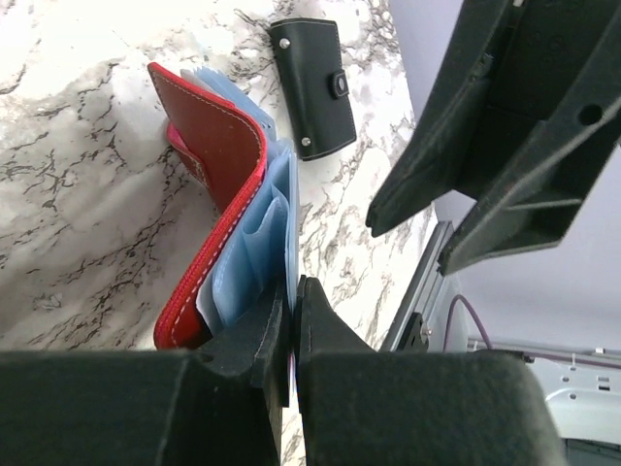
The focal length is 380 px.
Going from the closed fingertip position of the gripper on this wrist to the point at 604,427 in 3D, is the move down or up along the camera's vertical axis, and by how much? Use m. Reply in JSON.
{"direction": "down", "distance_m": 0.146}

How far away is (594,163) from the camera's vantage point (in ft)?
0.533

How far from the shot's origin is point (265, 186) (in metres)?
0.121

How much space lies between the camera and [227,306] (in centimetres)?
10.0

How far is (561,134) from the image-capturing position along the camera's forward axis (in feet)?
0.476

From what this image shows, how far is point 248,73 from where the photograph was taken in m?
0.269

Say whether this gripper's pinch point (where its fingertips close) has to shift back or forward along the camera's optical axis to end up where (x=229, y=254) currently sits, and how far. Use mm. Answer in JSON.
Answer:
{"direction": "back", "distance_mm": 47}

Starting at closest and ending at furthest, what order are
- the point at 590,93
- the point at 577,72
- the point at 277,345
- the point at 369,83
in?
the point at 277,345, the point at 590,93, the point at 577,72, the point at 369,83

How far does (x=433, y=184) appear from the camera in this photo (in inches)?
7.74

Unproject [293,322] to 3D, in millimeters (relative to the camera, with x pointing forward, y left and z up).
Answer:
(115, 6, -26)

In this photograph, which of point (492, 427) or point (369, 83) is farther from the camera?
point (369, 83)

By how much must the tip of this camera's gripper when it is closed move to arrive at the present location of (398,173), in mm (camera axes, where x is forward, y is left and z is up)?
(23, -45, 48)

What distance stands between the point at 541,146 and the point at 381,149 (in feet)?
1.029

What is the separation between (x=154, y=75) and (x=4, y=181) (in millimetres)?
75

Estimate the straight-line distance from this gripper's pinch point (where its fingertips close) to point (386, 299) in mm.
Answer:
330

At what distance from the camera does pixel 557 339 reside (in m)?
0.698

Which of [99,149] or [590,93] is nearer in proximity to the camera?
[590,93]

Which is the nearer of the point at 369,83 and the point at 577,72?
the point at 577,72

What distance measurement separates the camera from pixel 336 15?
368 mm

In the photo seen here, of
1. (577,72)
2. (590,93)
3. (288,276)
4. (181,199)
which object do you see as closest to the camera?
(288,276)

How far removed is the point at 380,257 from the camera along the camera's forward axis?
0.448m

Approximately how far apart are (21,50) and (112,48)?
4.1 centimetres

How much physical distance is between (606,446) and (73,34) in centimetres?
49.8

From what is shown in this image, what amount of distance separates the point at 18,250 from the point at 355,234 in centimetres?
29.2

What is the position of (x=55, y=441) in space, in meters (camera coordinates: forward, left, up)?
(0.029, 0.020, -0.016)

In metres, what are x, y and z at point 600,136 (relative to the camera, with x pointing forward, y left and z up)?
(0.158, -0.121, 0.043)

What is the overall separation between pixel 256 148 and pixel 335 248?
232 millimetres
